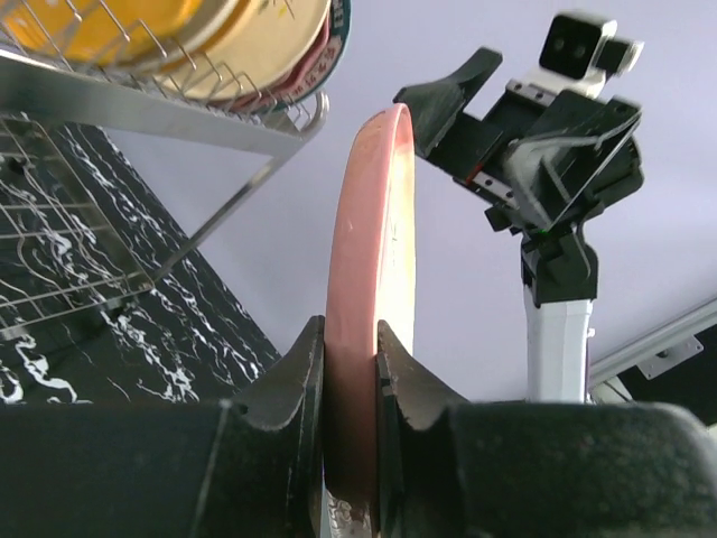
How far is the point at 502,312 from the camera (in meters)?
0.780

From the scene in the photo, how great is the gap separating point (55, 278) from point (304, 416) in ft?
2.042

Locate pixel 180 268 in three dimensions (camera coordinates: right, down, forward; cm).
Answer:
(-32.1, -0.9, 77.9)

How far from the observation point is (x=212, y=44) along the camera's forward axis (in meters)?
0.302

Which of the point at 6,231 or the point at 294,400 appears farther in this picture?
the point at 6,231

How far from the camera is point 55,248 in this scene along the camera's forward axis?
0.591 meters

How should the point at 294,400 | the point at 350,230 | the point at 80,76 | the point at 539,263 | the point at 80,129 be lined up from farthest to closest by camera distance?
the point at 80,129 → the point at 539,263 → the point at 80,76 → the point at 350,230 → the point at 294,400

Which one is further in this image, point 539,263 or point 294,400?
point 539,263

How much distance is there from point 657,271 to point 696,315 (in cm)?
9.3

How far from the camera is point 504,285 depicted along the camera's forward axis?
76.9 cm

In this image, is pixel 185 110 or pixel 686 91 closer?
pixel 185 110

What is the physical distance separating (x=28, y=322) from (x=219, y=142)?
34.1cm

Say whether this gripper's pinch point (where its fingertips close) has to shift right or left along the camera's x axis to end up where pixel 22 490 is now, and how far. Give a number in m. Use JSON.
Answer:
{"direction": "left", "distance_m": 0.021}

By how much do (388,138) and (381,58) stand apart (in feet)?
2.216

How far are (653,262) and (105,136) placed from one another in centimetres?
100.7

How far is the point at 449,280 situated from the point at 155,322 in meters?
0.492

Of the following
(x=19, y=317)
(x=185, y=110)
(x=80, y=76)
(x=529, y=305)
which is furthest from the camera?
(x=19, y=317)

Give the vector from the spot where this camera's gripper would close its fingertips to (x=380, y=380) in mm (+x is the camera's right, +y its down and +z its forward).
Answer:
(6, 5, -52)

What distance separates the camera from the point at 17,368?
1.528 feet

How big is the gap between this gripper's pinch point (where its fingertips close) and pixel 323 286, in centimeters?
70.2

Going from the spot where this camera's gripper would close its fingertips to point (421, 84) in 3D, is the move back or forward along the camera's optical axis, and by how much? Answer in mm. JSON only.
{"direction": "forward", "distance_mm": 155}

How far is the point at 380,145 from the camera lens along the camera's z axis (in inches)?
5.17

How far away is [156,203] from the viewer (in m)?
0.835

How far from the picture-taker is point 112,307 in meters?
0.610

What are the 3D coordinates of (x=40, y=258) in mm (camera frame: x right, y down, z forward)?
(-418, -20, 565)

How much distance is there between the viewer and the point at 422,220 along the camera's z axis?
768mm

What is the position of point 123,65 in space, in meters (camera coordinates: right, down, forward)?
(-0.154, -0.135, 0.282)
